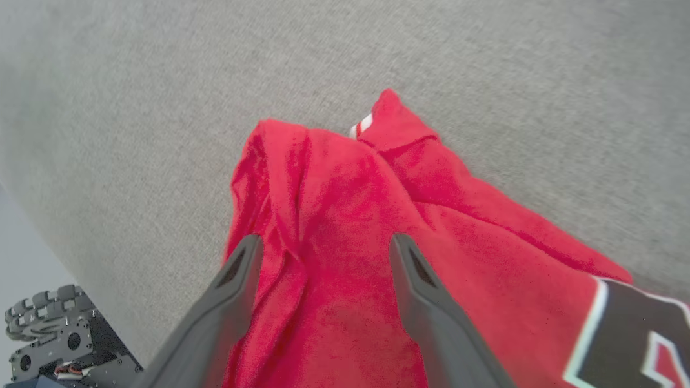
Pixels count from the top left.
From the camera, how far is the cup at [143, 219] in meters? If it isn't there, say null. null
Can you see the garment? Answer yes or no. yes
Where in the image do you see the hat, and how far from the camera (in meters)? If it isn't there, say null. null
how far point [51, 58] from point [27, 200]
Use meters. 0.129 m
